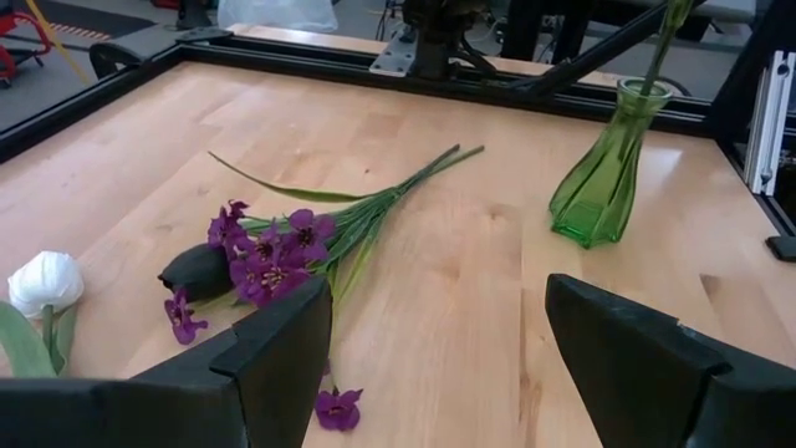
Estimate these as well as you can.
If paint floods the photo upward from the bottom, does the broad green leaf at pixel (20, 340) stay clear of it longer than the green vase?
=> No.
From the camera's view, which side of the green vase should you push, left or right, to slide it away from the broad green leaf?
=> Left.
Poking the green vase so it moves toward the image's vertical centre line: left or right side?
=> Right.
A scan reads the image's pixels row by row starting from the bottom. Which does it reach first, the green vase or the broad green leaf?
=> The broad green leaf.
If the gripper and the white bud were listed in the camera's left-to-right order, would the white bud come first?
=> Yes.
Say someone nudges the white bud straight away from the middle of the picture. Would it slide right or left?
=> Left.
